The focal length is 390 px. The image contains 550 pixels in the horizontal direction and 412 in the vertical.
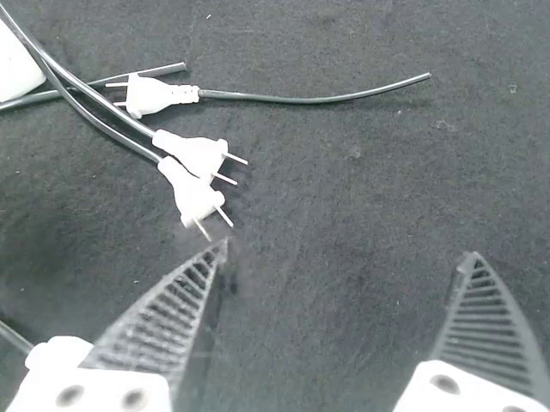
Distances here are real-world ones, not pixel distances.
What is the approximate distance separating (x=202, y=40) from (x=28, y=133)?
114mm

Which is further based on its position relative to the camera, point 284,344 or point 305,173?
point 305,173

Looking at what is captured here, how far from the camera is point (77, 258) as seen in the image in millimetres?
198

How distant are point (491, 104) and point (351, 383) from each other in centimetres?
16.5

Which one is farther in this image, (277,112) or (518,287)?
(277,112)

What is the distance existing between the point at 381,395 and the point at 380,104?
0.486ft

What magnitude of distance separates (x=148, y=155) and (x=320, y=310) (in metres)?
0.12

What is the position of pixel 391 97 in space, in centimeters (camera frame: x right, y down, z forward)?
(6.8, -5.8, 22.1)

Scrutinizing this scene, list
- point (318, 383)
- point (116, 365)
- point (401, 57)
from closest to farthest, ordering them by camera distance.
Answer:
point (116, 365), point (318, 383), point (401, 57)

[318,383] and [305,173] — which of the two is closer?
[318,383]

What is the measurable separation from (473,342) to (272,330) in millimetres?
110

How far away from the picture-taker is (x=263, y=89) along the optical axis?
0.23 meters

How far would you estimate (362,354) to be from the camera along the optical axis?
178 millimetres

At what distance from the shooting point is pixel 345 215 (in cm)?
20.0

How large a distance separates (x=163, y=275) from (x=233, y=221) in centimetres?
4.3

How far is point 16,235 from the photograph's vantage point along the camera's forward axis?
0.20 m

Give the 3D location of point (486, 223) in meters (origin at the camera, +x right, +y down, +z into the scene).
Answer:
(0.108, 0.011, 0.195)

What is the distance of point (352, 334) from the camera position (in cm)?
18.1

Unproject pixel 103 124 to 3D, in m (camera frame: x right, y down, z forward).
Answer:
(-0.094, -0.043, 0.219)

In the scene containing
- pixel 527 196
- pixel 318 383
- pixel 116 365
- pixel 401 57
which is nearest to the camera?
pixel 116 365

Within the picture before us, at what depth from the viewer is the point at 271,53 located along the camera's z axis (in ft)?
0.77

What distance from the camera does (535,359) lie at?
0.260 feet

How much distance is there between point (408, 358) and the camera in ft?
0.58
